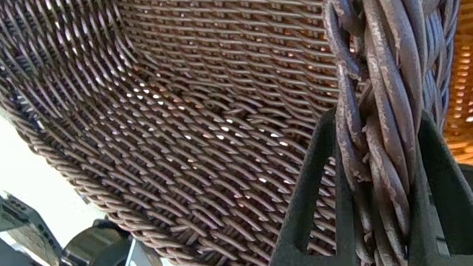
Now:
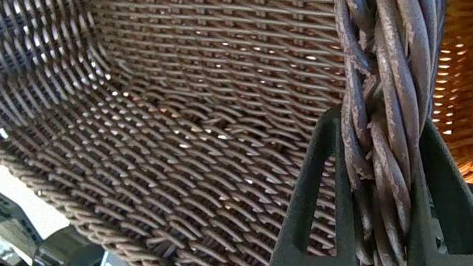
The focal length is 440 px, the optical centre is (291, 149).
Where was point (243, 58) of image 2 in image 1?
[261, 50]
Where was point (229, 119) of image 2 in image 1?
[250, 110]
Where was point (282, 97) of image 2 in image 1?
[299, 88]
